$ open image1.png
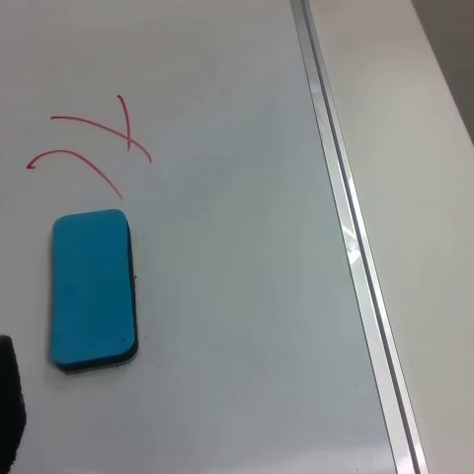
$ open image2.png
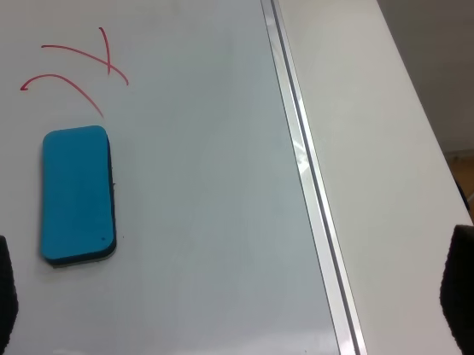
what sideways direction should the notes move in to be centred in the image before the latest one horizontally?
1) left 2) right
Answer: 2) right
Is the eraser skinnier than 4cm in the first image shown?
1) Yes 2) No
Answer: 2) No
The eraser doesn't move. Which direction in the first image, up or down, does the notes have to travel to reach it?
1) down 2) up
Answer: 1) down
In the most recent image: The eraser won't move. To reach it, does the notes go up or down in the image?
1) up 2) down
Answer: 2) down
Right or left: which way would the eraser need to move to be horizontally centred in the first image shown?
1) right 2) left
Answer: 1) right
